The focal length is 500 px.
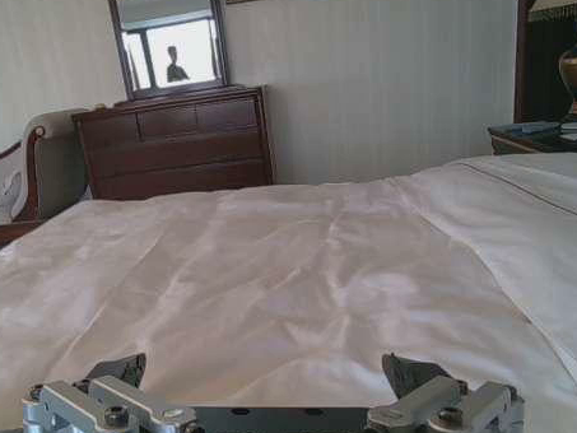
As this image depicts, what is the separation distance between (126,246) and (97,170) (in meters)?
2.166

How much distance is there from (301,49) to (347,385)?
3075mm

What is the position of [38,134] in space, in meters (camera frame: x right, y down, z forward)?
(-1.422, -0.472, 2.745)

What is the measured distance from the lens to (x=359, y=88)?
11.186 feet

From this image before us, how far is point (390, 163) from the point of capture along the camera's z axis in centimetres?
354.8

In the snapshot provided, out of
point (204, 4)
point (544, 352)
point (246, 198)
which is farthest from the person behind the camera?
point (204, 4)

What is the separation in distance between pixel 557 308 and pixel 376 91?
2976 millimetres

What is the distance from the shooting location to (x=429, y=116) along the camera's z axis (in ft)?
11.345

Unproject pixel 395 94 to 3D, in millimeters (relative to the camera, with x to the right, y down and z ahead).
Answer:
(695, -799, 3420)

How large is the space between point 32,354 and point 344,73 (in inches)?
120.05

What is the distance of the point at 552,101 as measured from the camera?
3.263 m

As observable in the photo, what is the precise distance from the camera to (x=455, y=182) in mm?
1180

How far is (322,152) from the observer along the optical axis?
352.6cm

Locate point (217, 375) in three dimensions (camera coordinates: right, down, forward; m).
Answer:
(-0.085, 0.190, 0.581)

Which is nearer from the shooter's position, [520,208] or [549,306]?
[549,306]

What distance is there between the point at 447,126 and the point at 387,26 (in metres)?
0.767

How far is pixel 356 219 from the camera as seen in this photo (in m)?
1.181

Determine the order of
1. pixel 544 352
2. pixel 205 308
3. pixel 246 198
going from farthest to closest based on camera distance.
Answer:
1. pixel 246 198
2. pixel 205 308
3. pixel 544 352

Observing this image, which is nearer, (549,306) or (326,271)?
(549,306)

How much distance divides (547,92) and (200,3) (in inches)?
87.67

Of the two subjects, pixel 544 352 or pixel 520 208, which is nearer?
pixel 544 352

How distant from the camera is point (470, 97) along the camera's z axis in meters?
3.423

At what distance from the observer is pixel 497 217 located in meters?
0.889
